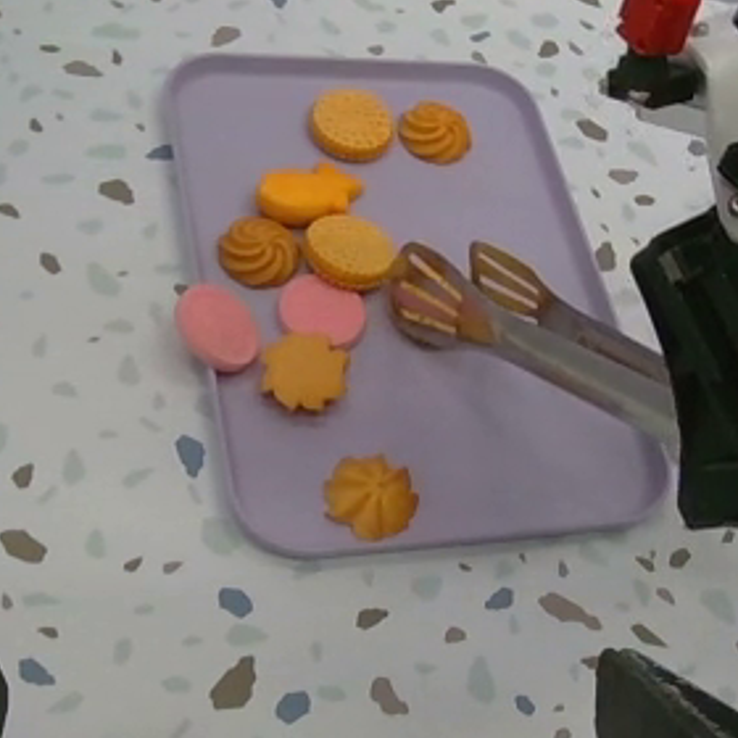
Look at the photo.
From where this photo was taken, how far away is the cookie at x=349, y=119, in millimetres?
570 millimetres

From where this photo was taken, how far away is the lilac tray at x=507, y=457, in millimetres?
502 millimetres

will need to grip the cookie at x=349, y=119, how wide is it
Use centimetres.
4.5 centimetres

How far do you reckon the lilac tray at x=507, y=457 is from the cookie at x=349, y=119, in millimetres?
216 millimetres

